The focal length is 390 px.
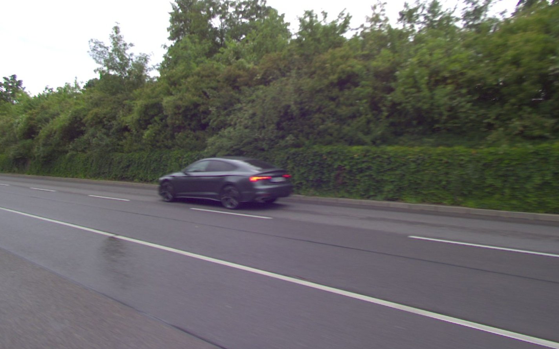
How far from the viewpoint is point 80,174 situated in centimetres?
2274

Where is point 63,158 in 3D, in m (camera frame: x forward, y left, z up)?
(24.58, 14.04, 0.98)

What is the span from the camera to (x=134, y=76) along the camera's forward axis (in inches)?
902

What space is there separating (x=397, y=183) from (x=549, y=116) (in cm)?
393

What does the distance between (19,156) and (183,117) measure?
18876mm

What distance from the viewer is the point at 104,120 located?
22745 mm

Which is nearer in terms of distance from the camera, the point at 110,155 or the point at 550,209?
the point at 550,209

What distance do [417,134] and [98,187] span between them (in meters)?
14.9

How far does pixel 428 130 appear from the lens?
39.7 feet

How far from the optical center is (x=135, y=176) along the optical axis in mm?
19127

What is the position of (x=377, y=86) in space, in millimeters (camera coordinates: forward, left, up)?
(12715, -3124, 2760)

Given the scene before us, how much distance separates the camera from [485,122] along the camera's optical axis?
1103 centimetres

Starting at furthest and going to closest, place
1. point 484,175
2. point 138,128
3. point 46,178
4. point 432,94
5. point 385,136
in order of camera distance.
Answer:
point 46,178, point 138,128, point 385,136, point 432,94, point 484,175

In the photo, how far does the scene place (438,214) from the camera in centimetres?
980

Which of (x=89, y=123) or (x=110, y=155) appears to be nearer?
(x=110, y=155)

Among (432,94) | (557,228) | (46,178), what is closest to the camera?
(557,228)

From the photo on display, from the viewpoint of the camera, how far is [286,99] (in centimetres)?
1406

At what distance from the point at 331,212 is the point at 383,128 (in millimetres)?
4135

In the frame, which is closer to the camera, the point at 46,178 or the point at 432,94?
the point at 432,94

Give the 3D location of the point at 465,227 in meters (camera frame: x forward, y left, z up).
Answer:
(8.08, -3.64, -1.01)

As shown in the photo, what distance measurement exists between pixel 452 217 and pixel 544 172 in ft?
7.15

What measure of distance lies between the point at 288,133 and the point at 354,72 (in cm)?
317

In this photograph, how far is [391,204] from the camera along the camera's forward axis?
10.8 meters
